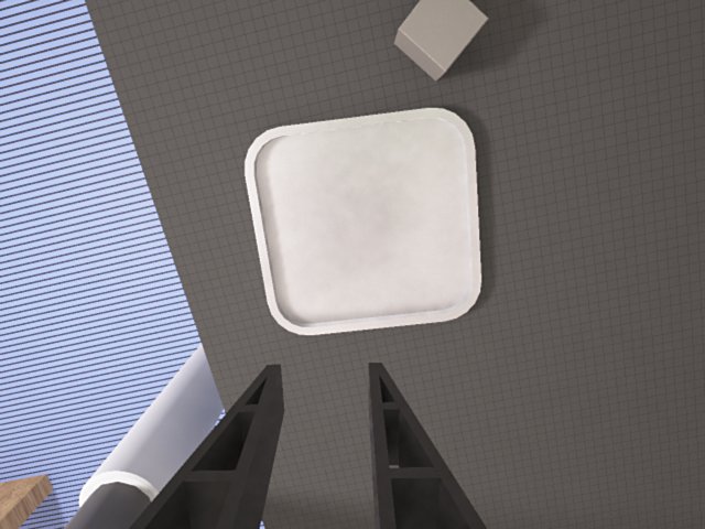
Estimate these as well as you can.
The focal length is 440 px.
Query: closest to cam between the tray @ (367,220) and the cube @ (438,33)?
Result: cube
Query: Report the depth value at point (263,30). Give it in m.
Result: 0.361
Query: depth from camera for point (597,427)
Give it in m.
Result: 0.447
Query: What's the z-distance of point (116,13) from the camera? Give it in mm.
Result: 360
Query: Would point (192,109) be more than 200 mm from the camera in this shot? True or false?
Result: True
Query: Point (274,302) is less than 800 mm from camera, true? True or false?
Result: True
